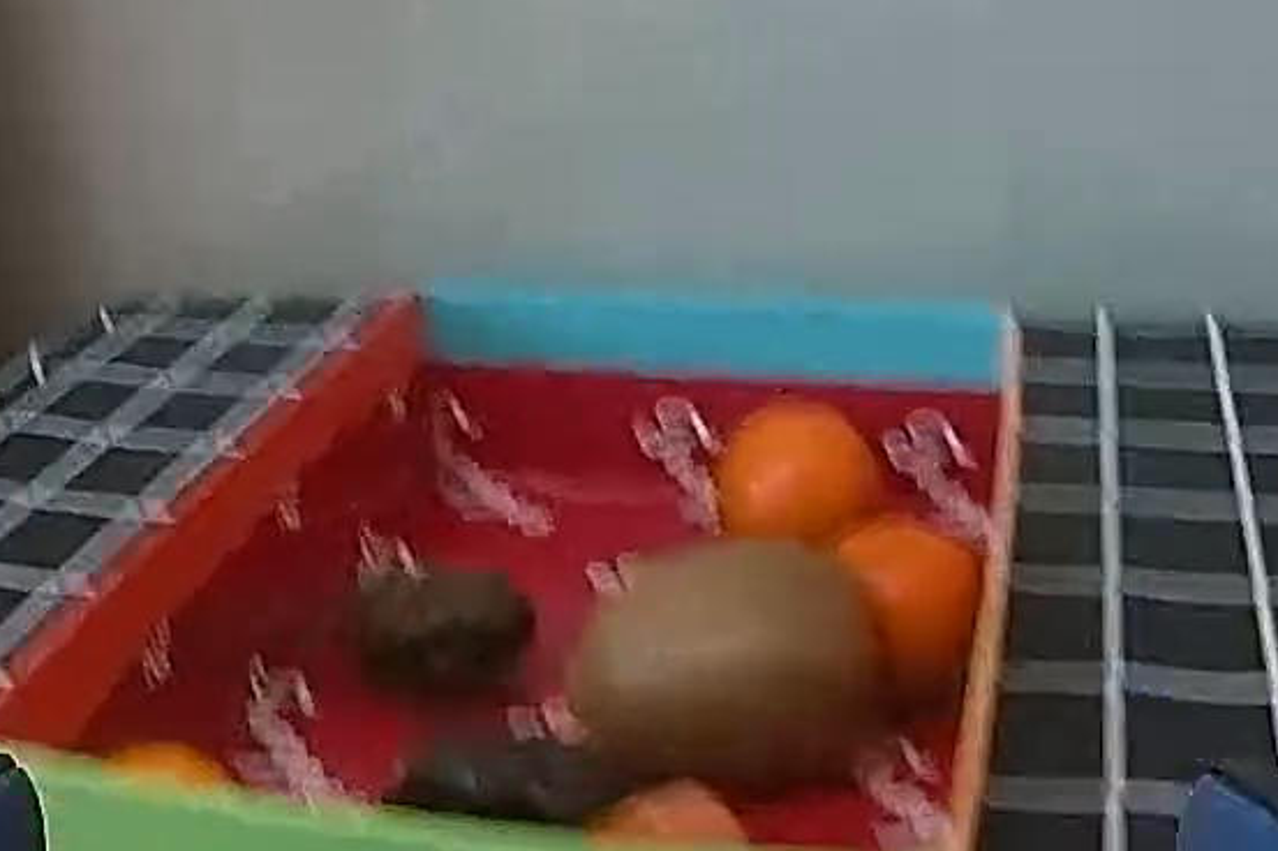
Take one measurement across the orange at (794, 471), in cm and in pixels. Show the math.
Real size ≈ 4.2 cm
Endpoints: (715, 471), (883, 471)
Apparent size = 883 - 715 = 168 px
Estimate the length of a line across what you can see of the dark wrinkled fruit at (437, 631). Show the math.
Real size ≈ 4.3 cm
Endpoints: (350, 631), (532, 631)
Apparent size = 532 - 350 = 182 px
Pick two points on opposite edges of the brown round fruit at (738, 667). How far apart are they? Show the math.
Real size ≈ 6.4 cm
Endpoints: (569, 667), (883, 667)
Apparent size = 883 - 569 = 314 px
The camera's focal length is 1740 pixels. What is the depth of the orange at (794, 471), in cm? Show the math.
Distance = focal length × real size / apparent size = 1740 × 4.2 / 168 = 43.5 cm
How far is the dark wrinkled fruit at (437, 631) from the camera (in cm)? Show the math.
Distance = focal length × real size / apparent size = 1740 × 4.3 / 182 = 41.1 cm
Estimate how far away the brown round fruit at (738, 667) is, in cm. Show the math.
Distance = focal length × real size / apparent size = 1740 × 6.4 / 314 = 35.5 cm
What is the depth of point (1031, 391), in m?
0.555
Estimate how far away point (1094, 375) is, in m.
0.562
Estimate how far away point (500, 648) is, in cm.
39.5
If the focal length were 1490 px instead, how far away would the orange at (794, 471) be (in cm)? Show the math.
Distance = focal length × real size / apparent size = 1490 × 4.2 / 168 = 37.2 cm
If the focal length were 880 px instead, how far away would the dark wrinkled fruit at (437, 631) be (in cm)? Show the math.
Distance = focal length × real size / apparent size = 880 × 4.3 / 182 = 20.8 cm
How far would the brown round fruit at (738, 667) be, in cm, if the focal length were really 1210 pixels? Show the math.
Distance = focal length × real size / apparent size = 1210 × 6.4 / 314 = 24.7 cm
